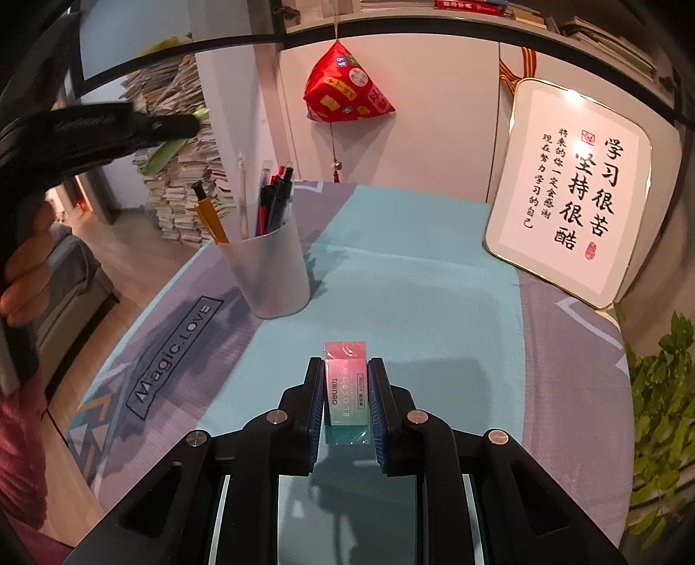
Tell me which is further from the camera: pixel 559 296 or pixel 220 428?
pixel 559 296

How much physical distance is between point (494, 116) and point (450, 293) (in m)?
0.46

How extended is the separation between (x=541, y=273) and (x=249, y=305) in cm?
32.9

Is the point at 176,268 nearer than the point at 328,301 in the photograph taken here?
No

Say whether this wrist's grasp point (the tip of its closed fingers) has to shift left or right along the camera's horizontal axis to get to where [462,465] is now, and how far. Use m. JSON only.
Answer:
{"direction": "right", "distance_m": 0.034}

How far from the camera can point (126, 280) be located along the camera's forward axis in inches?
49.80

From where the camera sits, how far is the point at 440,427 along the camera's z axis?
0.231ft

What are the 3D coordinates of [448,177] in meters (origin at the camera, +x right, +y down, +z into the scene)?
(0.247, -0.285, 0.562)

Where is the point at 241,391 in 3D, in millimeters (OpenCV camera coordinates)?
(-89, 81, 207)

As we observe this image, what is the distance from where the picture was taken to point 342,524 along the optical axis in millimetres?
130

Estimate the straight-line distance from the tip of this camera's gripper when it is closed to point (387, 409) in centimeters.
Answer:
4.9

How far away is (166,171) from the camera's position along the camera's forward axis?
3.393ft

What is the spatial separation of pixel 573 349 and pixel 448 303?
147 mm

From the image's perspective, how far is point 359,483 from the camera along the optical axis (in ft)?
0.49

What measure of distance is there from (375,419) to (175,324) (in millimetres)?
277

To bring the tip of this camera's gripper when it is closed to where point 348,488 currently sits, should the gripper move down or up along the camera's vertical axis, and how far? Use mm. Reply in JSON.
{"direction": "down", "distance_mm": 94}

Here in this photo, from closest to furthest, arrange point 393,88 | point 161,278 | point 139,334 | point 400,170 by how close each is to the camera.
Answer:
point 139,334, point 393,88, point 400,170, point 161,278

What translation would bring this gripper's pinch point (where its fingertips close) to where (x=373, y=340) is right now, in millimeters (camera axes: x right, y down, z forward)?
(24, 2, 104)

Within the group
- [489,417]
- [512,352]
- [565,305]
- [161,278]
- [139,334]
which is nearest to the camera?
[489,417]

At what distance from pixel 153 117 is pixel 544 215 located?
37.0 cm

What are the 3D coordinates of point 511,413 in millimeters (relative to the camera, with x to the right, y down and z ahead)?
(132, 93, 168)

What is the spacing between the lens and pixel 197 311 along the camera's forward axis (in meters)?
0.28

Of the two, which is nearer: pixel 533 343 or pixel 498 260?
pixel 533 343

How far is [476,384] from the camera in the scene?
0.19 m

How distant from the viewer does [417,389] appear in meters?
0.20

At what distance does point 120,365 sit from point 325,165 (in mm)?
667

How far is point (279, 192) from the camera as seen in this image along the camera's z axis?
17.8cm
